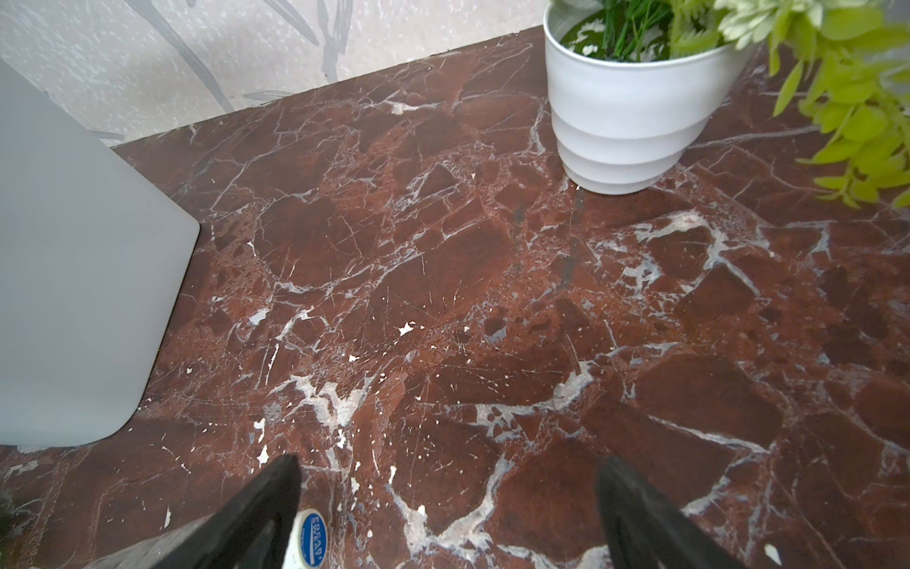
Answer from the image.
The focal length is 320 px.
tool tip to the white flowerpot at (630, 111) (inches) = 8.6
